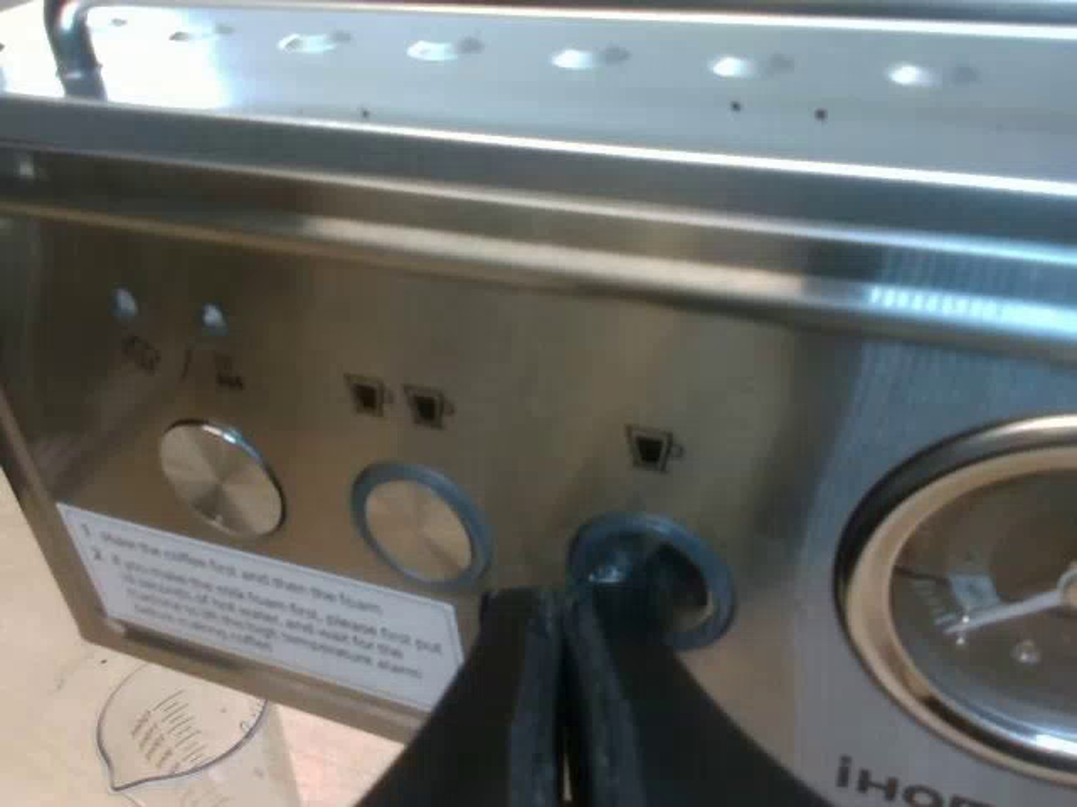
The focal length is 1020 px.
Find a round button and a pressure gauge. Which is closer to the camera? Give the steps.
Round button: pixel (214, 469), depth ≈ 14.0 cm
Pressure gauge: pixel (960, 592), depth ≈ 10.7 cm
Depths: 10.7 < 14.0
Closer: pressure gauge
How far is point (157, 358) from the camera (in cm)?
13.1
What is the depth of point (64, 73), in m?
0.124
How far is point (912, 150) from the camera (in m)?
0.090
